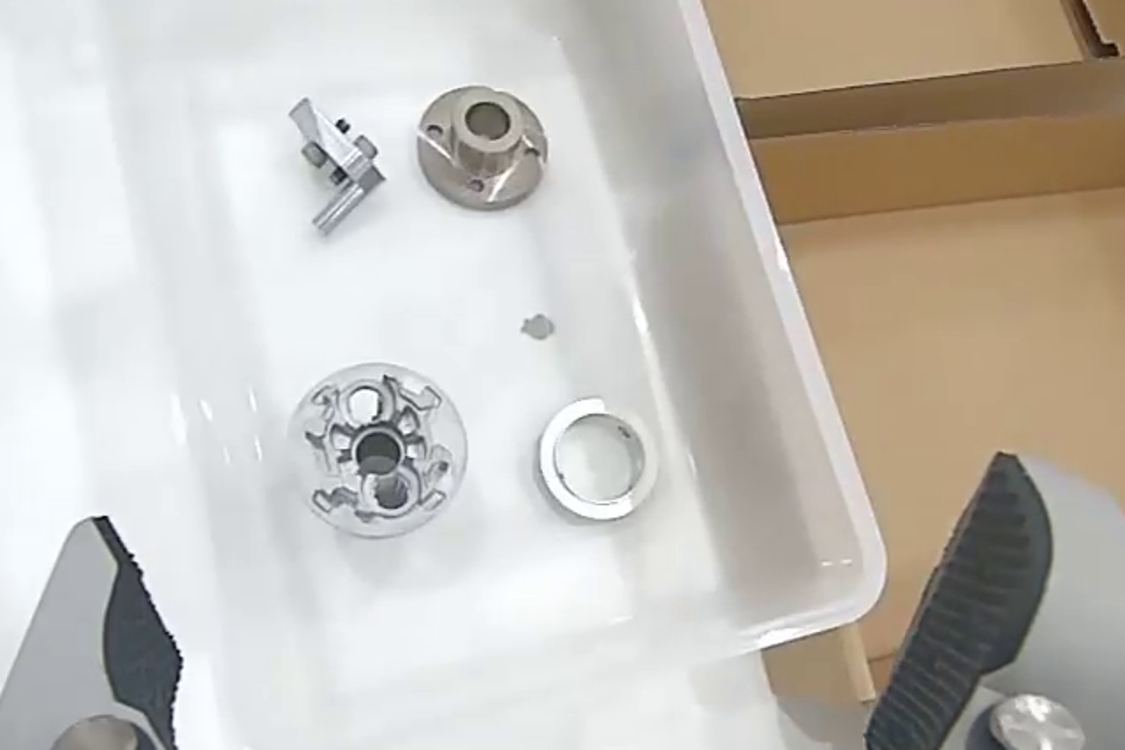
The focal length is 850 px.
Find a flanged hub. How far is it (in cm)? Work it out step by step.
Location: (479, 148)
Edge pixels: (416, 149), (546, 149)
Span in the image = 546 - 416 = 130 px
Physical span ≈ 5.5 cm
Depth = focal length * physical span / span in the image = 850 * 5.5 / 130 = 36.0 cm
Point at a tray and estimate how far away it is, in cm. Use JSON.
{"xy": [694, 30], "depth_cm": 29.5}
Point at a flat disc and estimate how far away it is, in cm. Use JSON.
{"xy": [382, 444], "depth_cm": 28.3}
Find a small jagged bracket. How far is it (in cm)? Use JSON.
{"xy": [338, 171], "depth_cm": 34.2}
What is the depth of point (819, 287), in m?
0.382
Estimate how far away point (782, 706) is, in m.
0.335
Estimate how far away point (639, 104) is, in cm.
35.0
